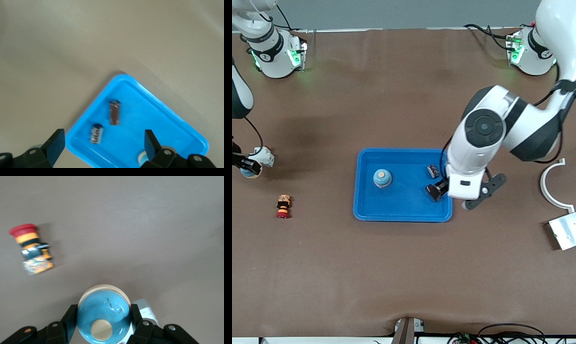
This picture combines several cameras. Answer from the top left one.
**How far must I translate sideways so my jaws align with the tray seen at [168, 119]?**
Estimate: 16.5 cm to the right.

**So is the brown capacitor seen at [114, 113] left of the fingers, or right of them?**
Right for the brown capacitor seen at [114, 113].

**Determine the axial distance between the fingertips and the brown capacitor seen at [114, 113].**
Something like 17.9 cm.

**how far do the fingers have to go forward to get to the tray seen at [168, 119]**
Approx. 21.0 cm.

